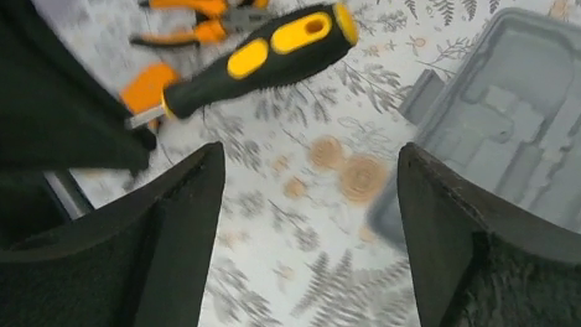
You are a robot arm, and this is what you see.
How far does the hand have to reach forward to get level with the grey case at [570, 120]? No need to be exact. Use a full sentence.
Ignoring sideways offset, the grey case at [570, 120] is ahead of the fingertips along the tool axis by 11 cm.
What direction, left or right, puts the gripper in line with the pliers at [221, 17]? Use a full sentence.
The pliers at [221, 17] is positioned to the gripper's left.
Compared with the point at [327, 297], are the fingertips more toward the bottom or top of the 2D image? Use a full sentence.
The fingertips are nearer the top of the 2D image than the point at [327, 297].
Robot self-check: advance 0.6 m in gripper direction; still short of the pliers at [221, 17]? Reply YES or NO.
NO
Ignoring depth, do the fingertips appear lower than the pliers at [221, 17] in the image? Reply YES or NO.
YES.
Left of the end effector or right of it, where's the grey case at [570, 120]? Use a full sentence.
Aligning the TCP with the grey case at [570, 120] requires a shift to the right.
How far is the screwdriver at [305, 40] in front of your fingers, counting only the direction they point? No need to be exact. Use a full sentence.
The forward distance from the fingertips along the tool axis to the screwdriver at [305, 40] is 5 cm.
